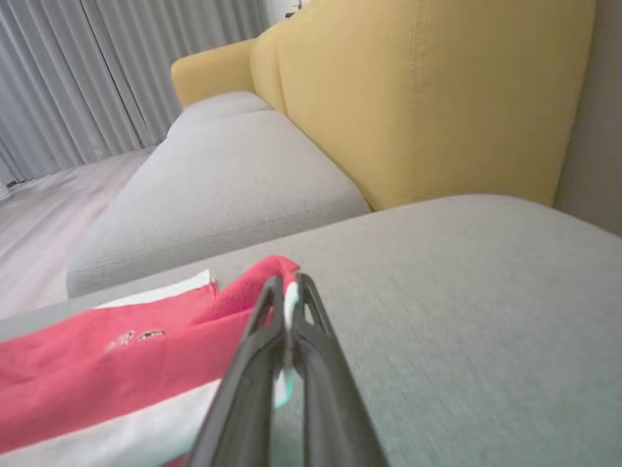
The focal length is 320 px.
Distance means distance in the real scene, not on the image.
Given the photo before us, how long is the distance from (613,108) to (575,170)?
10.6cm

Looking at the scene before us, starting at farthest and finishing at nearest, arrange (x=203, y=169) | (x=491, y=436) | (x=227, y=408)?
(x=203, y=169) → (x=491, y=436) → (x=227, y=408)

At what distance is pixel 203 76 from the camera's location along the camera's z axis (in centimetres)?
244.2

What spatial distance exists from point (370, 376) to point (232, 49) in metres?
2.703

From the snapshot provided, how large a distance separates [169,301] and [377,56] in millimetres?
466

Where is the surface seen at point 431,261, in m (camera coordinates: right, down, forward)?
(0.107, 0.025, 0.295)

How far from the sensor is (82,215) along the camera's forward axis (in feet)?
5.789

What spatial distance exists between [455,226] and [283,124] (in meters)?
0.831

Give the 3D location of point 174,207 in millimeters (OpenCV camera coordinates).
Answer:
(-252, -48, 576)

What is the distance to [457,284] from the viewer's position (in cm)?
26.3

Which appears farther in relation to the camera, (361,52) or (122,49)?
(122,49)

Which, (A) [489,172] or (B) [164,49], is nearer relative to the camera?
(A) [489,172]

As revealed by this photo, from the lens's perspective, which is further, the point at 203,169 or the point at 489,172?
the point at 203,169

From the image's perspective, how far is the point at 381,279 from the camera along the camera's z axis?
0.922 feet

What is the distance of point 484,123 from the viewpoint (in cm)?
49.6

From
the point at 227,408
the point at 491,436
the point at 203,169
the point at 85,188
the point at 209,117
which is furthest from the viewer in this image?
the point at 85,188

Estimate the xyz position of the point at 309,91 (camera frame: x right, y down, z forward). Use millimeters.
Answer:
(-7, -411, 967)

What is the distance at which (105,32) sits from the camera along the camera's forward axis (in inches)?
109.85

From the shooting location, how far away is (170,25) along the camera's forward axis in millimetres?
2905

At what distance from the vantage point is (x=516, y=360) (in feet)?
0.647

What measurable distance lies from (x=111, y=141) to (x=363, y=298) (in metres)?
3.683

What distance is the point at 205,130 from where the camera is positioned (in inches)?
46.43

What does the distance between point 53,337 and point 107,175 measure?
108.41 inches
